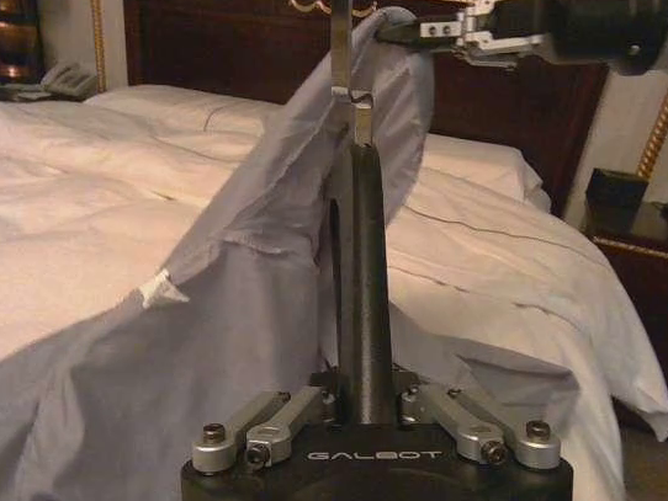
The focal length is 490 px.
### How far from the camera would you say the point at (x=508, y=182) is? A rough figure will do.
Approximately 134 centimeters.

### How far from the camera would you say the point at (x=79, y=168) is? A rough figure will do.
Approximately 111 centimeters.

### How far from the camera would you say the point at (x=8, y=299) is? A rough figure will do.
Approximately 60 centimeters.

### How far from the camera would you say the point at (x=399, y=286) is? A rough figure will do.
Approximately 76 centimeters.

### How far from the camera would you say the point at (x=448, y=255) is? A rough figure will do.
Approximately 84 centimeters.

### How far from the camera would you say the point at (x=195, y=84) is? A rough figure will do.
Approximately 213 centimeters.

